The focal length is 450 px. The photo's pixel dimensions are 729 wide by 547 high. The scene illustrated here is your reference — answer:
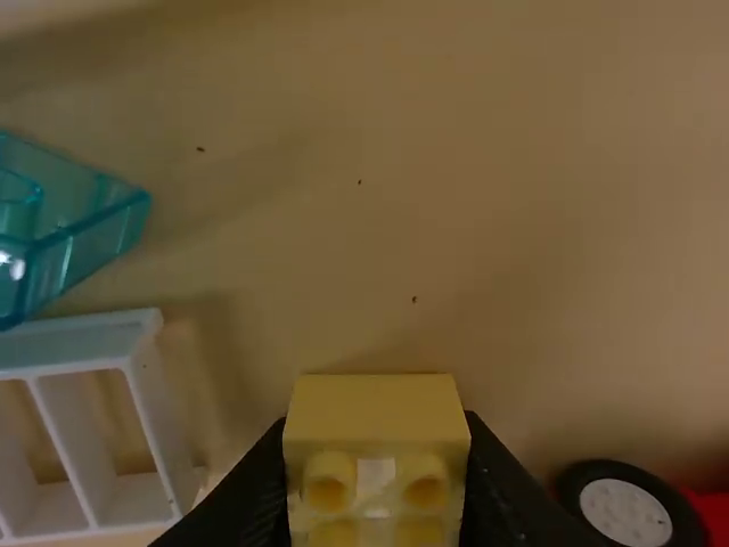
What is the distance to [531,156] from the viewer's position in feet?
0.25

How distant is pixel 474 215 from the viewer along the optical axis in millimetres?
81

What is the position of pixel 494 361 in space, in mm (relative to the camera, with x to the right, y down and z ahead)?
(25, 17, 92)

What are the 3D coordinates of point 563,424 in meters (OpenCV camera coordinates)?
(0.042, 0.033, 0.099)

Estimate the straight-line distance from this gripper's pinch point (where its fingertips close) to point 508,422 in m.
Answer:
0.03

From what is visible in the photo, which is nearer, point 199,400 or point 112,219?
point 112,219

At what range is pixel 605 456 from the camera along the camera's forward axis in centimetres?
10.3

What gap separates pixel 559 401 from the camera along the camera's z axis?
0.10 m

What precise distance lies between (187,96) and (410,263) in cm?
4.7

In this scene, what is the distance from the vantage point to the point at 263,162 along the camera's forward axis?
0.247ft

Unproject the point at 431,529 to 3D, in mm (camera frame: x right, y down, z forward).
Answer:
(10, 46, 80)

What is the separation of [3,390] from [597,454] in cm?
12.8

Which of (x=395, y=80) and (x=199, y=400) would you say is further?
(x=199, y=400)

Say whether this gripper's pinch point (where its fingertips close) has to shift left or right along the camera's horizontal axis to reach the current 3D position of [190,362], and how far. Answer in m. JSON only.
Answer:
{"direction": "left", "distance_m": 0.037}

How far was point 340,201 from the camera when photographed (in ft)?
0.26

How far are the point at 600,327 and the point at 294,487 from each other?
67 millimetres

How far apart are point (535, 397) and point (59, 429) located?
9.3 centimetres

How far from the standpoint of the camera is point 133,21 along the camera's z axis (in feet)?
0.22

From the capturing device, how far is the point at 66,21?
0.217 feet

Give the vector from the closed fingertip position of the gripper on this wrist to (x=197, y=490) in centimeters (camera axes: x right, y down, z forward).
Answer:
(-3.9, 1.2, 0.1)

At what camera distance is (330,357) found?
90 mm

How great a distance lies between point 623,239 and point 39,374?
105 millimetres
